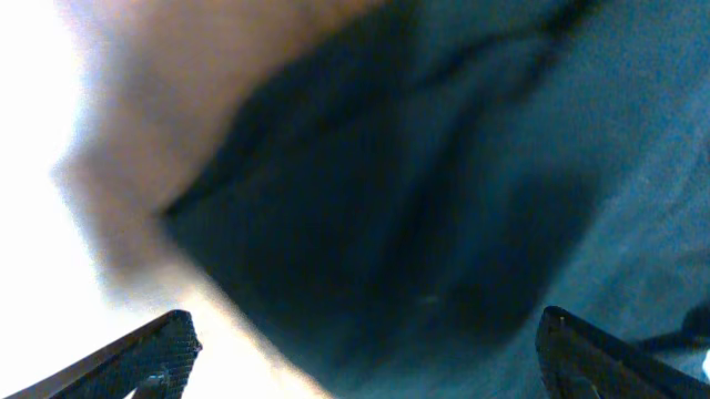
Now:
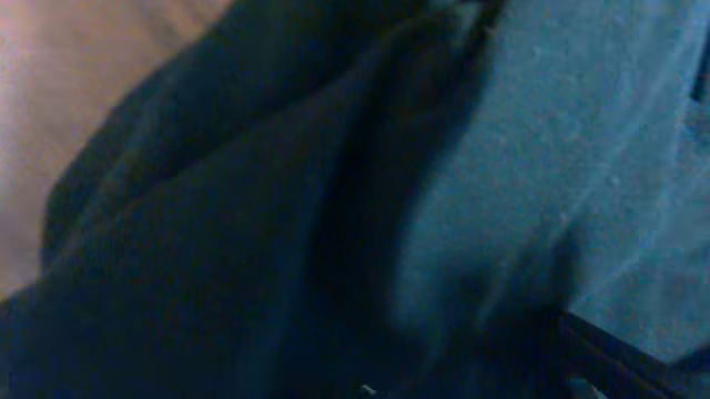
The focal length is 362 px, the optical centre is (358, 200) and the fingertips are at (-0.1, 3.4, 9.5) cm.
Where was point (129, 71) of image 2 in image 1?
[283, 46]
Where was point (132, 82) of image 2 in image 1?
[285, 55]
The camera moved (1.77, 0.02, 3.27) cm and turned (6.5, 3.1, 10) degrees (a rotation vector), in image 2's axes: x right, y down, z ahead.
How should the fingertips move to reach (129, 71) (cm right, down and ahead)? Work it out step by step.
In image 1: (283, 46)
Lens distortion: small
Without the rotation = (283, 46) rotated by (-6.5, -3.1, -10) degrees = (244, 107)
Shift in x = 244 - 129 = 115 px
Pixels from centre = 244 - 358 = -114 px
Depth = (focal length * move right - pixels from centre * move ahead) / shift = (362 * 1.77 - (-114) * 3.27) / 115 = (640.74 - (-372.78)) / 115 = 1013.52 / 115 = 8.8 cm
Right of the camera = (x - centre x) * depth / focal length = (129 - 358) * 8.8 / 362 = -5.6 cm
Down from the camera = (y - centre y) * depth / focal length = (71 - 200) * 8.8 / 362 = -3.1 cm
From the fingertips = (right, down, depth) - fingertips = (-5.6, -3.1, 8.8) - (-0.1, 3.4, 9.5) = (-5.5, -6.5, -0.7) cm
If I closed now, would that point be between the fingertips? no
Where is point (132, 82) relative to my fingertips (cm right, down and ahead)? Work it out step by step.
In image 1: (285, 55)
Lens distortion: small
Without the rotation = (285, 55) rotated by (-6.5, -3.1, -10) degrees = (247, 115)
Shift in x = 247 - 132 = 115 px
Pixels from centre = 247 - 358 = -111 px
Depth = (focal length * move right - pixels from centre * move ahead) / shift = (362 * 1.77 - (-111) * 3.27) / 115 = (640.74 - (-362.97)) / 115 = 1003.71 / 115 = 8.7 cm
Right of the camera = (x - centre x) * depth / focal length = (132 - 358) * 8.7 / 362 = -5.4 cm
Down from the camera = (y - centre y) * depth / focal length = (82 - 200) * 8.7 / 362 = -2.8 cm
From the fingertips = (right, down, depth) - fingertips = (-5.4, -2.8, 8.7) - (-0.1, 3.4, 9.5) = (-5.3, -6.2, -0.8) cm
If I closed now, would that point be between the fingertips? no
